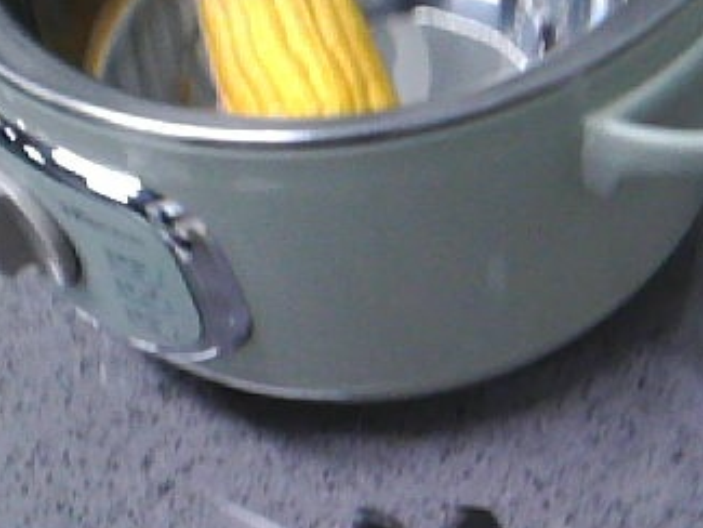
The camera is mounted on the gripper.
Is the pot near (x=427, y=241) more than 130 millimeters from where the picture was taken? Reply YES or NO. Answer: YES
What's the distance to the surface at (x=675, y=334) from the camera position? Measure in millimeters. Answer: It's 342 millimeters away.
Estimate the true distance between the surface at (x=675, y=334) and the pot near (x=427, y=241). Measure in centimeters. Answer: Best guess: 13.3 centimeters.
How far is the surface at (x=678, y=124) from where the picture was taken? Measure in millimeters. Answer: Roughly 248 millimeters from the viewpoint.
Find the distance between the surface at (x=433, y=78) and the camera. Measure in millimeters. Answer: The camera is 394 millimeters from the surface at (x=433, y=78).
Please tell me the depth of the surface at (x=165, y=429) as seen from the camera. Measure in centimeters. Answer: Its depth is about 34.1 centimeters.
